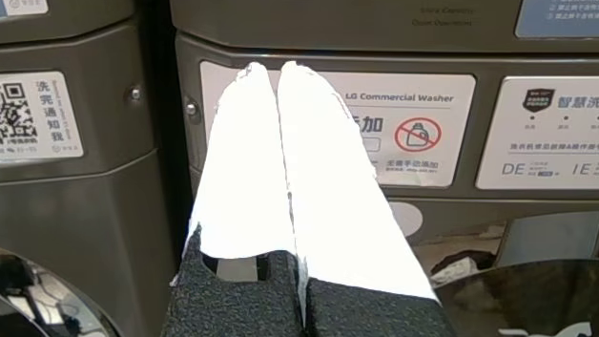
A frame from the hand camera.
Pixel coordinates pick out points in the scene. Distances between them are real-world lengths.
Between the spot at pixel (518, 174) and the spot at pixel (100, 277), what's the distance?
About 407 mm.
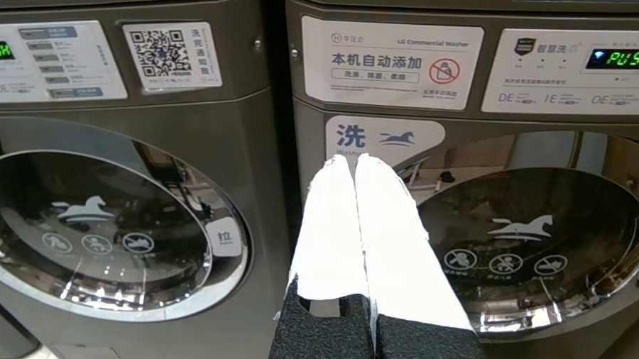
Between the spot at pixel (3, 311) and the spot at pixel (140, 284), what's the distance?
About 477 mm.
